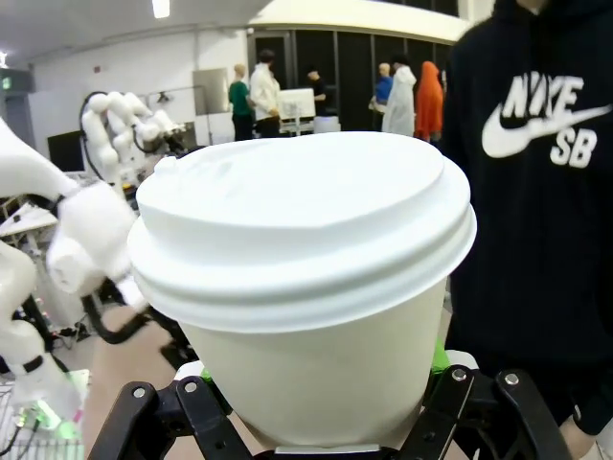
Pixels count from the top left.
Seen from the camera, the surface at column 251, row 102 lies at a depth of 4.0 m.
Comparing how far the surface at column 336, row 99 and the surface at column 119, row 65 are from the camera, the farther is the surface at column 336, row 99.
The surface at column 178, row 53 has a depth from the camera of 5.1 m.
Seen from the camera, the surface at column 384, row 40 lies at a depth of 6.0 m.
